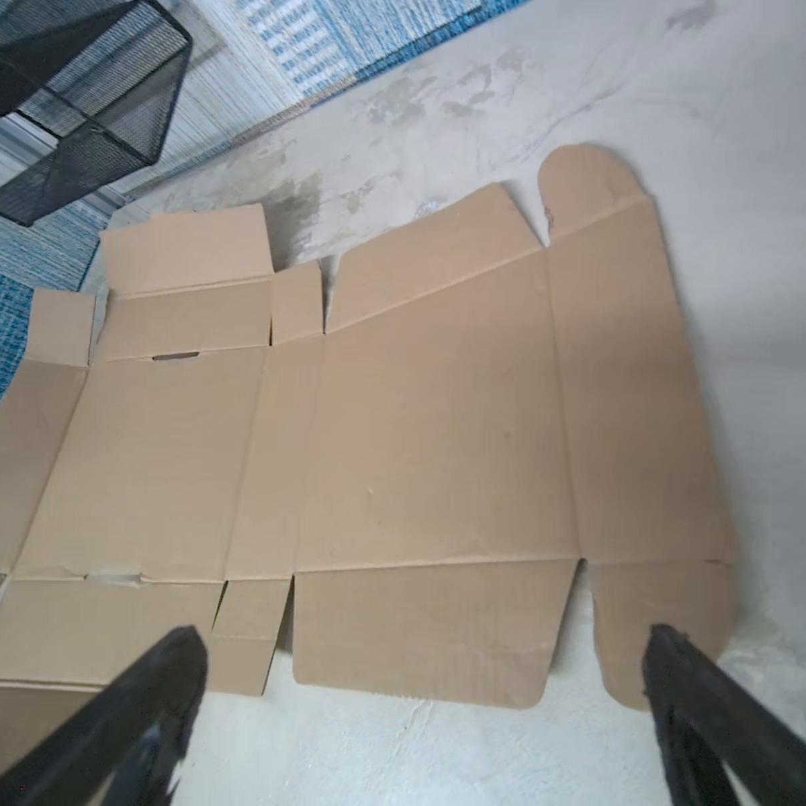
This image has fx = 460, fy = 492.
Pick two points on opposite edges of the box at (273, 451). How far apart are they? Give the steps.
True size: about 30.3 cm
Opposite edges: (240, 208), (305, 683)
Size in the image = sqrt((305 - 240)^2 + (683 - 208)^2) = 479 px
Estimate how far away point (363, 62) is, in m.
0.411
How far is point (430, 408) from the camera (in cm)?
24.0
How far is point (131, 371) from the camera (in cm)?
34.7
